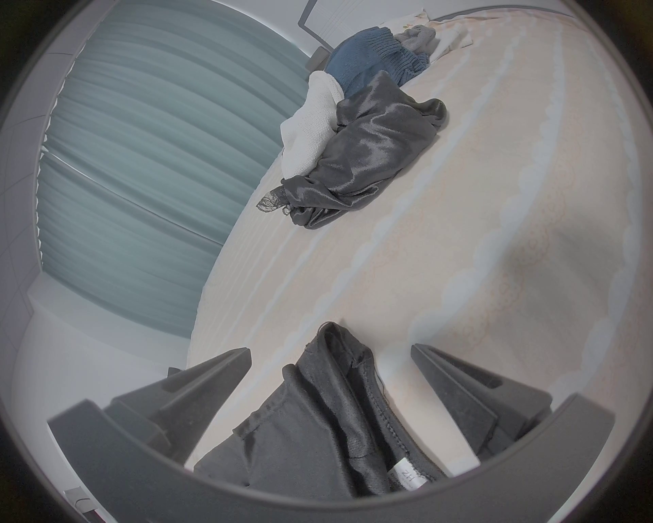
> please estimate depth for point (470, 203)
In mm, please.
roughly 92 mm
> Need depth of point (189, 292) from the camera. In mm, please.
roughly 1615 mm
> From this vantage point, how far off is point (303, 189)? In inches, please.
roughly 7.7 in
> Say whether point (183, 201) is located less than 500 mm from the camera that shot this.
no
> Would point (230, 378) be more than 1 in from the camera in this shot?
yes
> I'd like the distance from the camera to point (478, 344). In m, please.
roughly 0.066 m
